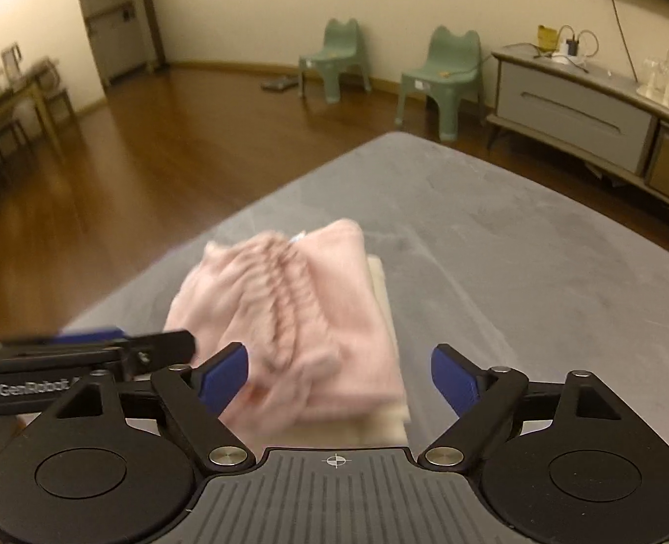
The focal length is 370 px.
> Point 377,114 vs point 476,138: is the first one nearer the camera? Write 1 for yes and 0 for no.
0
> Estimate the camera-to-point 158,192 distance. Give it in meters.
1.53
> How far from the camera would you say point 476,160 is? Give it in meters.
0.49
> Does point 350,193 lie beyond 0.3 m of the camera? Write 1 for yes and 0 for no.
1
